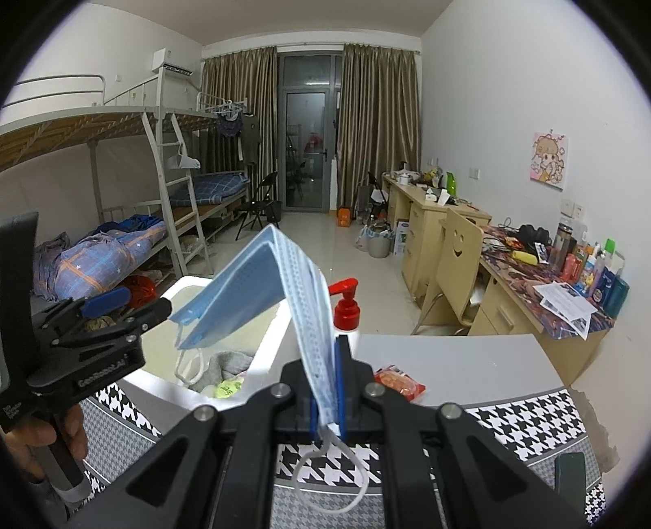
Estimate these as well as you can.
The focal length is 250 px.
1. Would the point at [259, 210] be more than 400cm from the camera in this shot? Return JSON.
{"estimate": false}
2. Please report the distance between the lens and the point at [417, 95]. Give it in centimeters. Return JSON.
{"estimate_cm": 273.6}
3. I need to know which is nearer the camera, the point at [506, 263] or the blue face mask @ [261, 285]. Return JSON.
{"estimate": "blue face mask @ [261, 285]"}
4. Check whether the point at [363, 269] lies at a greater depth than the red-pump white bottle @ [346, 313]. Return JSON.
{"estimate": true}
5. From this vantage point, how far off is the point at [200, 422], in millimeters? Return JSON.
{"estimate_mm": 60}
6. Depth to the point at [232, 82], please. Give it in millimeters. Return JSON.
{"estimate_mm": 2730}
